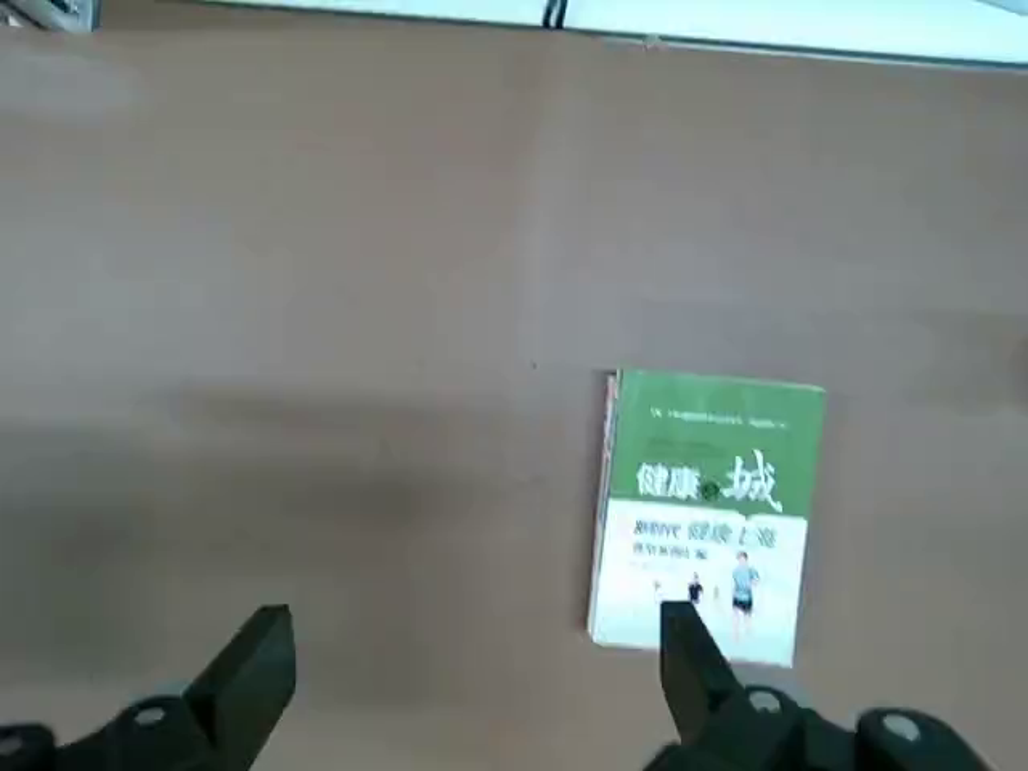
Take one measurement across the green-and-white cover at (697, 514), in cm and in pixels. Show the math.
Actual size: about 17.7 cm
Endpoints: (600, 504), (806, 526)
Size in pixels = sqrt((806 - 600)^2 + (526 - 504)^2) = 207 px
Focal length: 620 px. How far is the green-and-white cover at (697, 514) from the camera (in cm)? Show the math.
Depth = focal length * actual size / size in pixels = 620 * 17.7 / 207 = 53.0 cm
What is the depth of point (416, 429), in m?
0.58
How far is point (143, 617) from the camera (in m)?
0.59
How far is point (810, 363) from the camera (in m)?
0.56
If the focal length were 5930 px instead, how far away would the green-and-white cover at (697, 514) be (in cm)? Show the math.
Depth = focal length * actual size / size in pixels = 5930 * 17.7 / 207 = 507.1 cm
